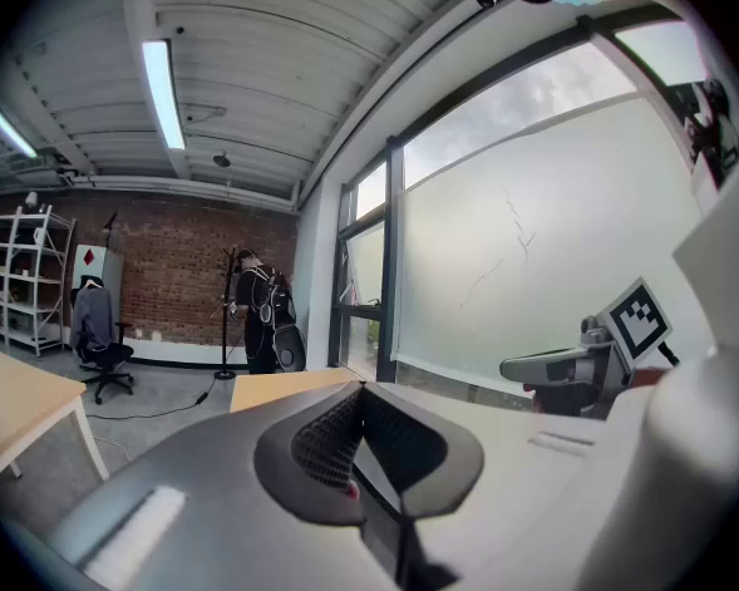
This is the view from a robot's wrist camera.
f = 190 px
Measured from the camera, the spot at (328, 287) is 2.06m away.
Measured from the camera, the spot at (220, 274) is 2.30m away.
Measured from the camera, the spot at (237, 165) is 1.95m away.
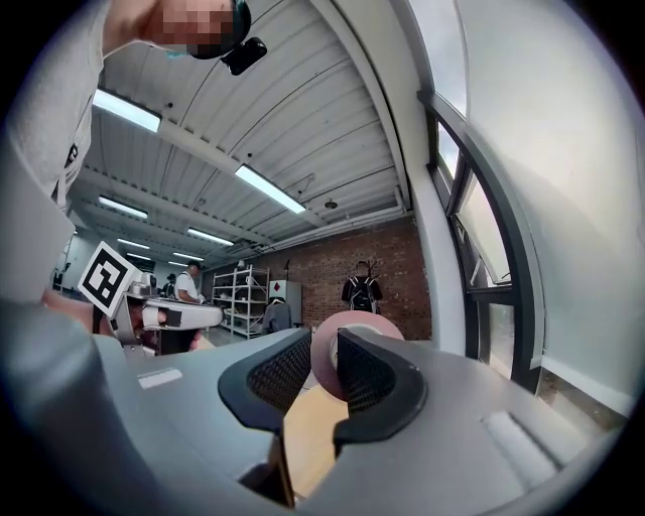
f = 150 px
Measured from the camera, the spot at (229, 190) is 2.34m away.
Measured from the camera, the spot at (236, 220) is 3.37m away.
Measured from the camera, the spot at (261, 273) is 4.53m away.
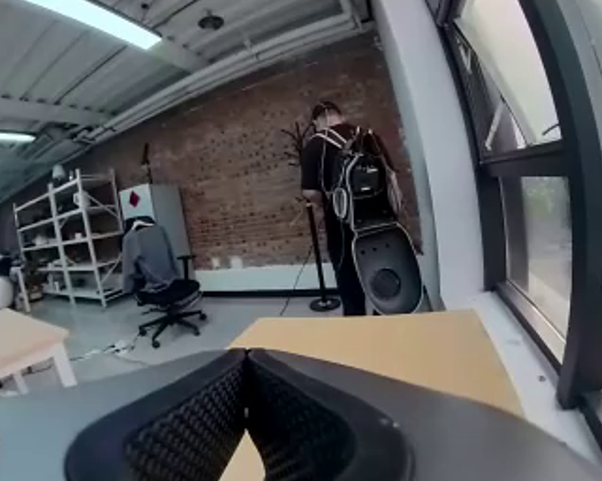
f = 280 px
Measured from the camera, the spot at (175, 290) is 2.46m away.
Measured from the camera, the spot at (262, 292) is 3.30m away.
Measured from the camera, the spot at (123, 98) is 3.20m away.
